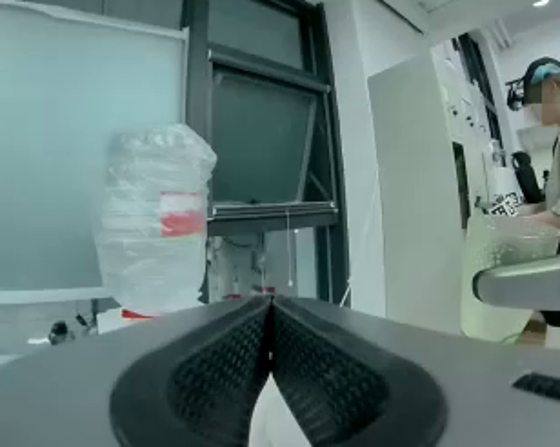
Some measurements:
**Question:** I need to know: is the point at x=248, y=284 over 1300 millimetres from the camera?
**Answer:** Yes

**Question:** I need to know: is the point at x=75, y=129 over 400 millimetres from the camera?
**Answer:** Yes

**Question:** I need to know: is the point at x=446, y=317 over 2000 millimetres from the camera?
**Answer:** No

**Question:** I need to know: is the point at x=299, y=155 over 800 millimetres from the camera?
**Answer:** Yes

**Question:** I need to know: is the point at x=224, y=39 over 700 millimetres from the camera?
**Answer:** Yes

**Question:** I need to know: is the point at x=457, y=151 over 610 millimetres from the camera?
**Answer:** Yes

